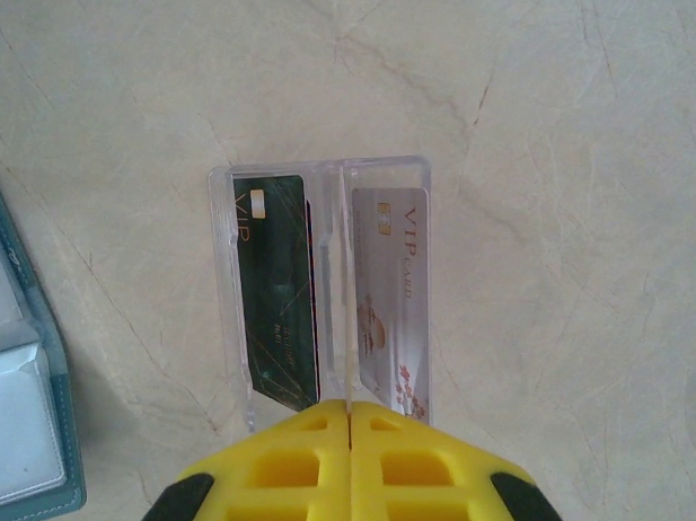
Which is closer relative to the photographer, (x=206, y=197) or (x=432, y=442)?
(x=432, y=442)

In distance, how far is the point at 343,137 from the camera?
196 mm

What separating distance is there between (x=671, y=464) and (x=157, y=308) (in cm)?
27.7

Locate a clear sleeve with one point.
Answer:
(332, 176)

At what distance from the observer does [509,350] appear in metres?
0.22

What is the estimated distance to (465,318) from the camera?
215mm

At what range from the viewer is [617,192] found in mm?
208

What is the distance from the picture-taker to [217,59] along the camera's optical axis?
18.6 cm

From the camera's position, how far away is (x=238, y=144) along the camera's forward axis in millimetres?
193

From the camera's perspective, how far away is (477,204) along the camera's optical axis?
205 mm

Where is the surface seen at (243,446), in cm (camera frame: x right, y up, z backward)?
(-1.7, -3.0, -7.2)

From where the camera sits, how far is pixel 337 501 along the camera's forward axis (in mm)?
57

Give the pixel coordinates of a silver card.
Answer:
(391,292)

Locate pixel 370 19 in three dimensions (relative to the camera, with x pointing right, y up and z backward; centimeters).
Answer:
(1.0, 10.3, -18.8)

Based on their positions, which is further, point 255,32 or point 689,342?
point 689,342

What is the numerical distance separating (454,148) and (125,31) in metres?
0.15

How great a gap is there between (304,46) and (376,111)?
4.1 centimetres

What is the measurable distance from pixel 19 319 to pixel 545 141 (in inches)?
9.74

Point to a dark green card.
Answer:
(276, 326)
